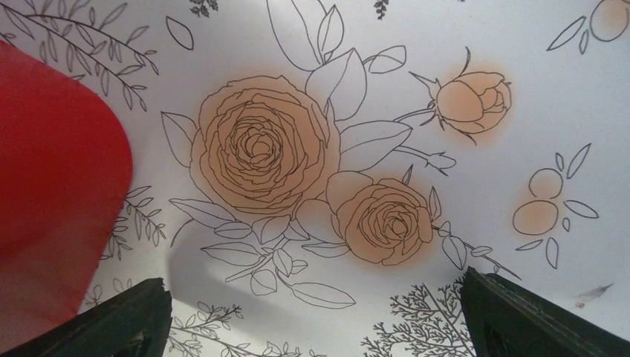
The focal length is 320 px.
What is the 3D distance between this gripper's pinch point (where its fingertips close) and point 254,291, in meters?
0.022

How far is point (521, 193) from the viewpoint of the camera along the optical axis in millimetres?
89

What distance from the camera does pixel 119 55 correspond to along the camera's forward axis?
0.269 feet

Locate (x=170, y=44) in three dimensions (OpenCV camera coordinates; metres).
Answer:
(-0.037, -0.035, 0.081)

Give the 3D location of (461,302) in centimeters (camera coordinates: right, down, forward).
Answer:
(4.5, 3.8, 9.9)

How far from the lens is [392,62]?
81 millimetres

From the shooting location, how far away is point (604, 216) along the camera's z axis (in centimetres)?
9.0

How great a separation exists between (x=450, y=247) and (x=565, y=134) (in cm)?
4.3

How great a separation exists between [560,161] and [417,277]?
0.168 feet

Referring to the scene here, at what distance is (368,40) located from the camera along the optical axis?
8.0cm

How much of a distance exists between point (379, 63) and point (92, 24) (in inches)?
2.89

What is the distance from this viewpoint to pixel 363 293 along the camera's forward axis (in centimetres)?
10.0

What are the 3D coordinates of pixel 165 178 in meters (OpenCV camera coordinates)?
(-0.043, -0.001, 0.091)

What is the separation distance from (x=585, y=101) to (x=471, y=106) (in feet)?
0.096

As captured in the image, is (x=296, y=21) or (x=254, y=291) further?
(x=254, y=291)

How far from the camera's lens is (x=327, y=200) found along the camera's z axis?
91mm

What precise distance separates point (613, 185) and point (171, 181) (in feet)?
0.407

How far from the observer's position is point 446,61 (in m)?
0.080

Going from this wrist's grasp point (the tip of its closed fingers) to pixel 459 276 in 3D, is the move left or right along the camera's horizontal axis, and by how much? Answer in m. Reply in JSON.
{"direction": "right", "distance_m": 0.042}

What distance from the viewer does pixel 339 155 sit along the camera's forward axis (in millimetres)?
88

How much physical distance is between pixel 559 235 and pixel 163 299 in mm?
117

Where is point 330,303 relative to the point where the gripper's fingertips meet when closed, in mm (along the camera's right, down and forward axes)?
(3, 5, 6)
